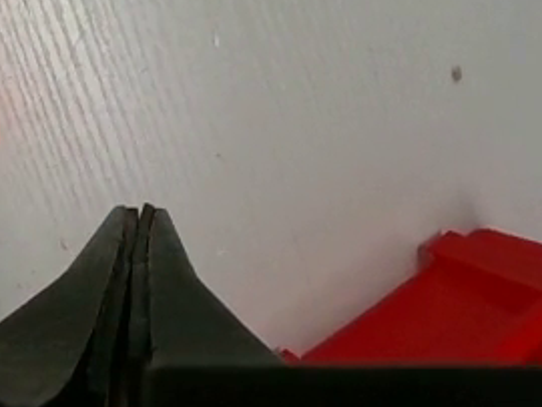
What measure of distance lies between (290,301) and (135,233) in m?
0.203

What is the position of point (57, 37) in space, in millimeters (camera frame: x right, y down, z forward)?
(-75, -59, 268)

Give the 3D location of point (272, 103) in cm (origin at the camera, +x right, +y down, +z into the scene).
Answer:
(0.0, -4.0, 30.9)

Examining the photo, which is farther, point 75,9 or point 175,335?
point 75,9

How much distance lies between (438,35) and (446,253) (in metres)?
0.091

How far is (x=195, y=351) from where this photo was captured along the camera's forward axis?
84 mm

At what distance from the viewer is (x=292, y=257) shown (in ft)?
1.066

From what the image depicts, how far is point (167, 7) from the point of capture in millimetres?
284

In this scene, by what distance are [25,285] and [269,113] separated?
0.374 ft

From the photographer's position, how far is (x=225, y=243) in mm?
311

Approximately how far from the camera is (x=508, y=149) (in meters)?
0.364

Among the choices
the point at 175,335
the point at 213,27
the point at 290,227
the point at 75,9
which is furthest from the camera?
the point at 290,227

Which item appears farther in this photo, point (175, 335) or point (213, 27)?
point (213, 27)

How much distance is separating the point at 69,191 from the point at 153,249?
0.169 meters

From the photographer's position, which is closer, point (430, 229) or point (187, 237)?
point (187, 237)

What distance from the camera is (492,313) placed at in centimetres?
30.5

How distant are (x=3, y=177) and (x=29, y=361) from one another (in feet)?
0.670

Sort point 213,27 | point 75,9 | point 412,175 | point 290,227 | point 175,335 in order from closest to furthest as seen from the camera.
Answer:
point 175,335
point 75,9
point 213,27
point 290,227
point 412,175

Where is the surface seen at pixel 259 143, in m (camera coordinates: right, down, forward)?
(-0.005, -0.024, 0.310)

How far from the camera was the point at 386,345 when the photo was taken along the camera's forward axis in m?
0.320

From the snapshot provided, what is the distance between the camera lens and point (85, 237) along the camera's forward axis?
286mm

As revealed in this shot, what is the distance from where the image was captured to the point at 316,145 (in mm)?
321

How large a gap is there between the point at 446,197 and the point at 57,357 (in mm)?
290
